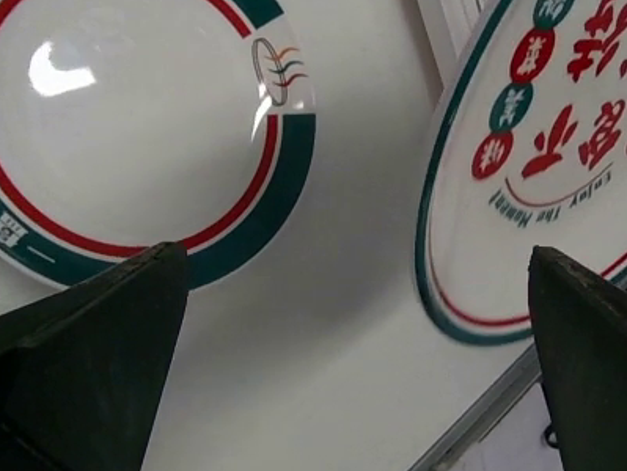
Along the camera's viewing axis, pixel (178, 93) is 0.337 m out.
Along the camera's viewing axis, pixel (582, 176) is 0.219 m out.
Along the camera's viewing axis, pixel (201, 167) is 0.346 m out.
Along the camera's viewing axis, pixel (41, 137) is 0.301 m out.
